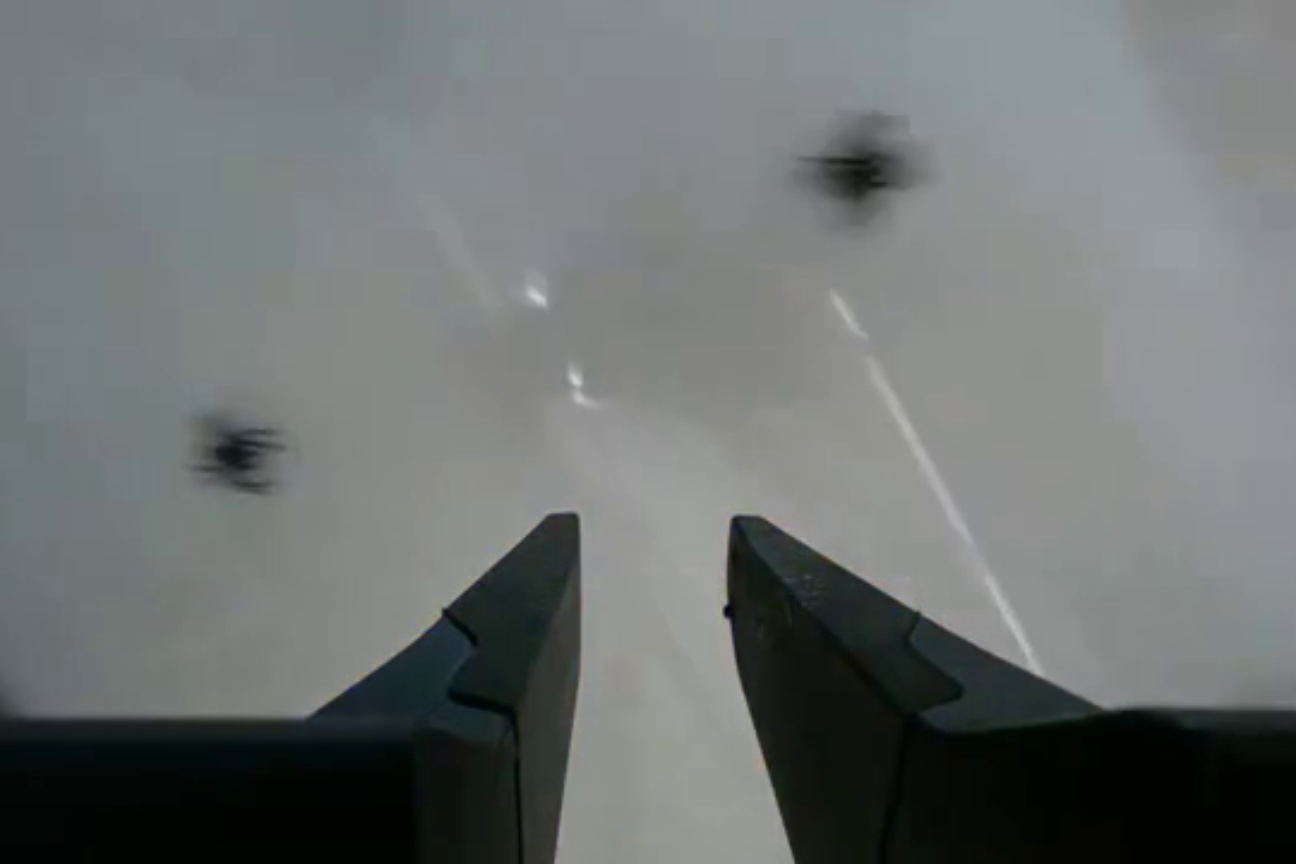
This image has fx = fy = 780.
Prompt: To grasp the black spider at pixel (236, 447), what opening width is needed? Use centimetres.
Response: 2.7

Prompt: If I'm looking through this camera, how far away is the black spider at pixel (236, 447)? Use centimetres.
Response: 27.1

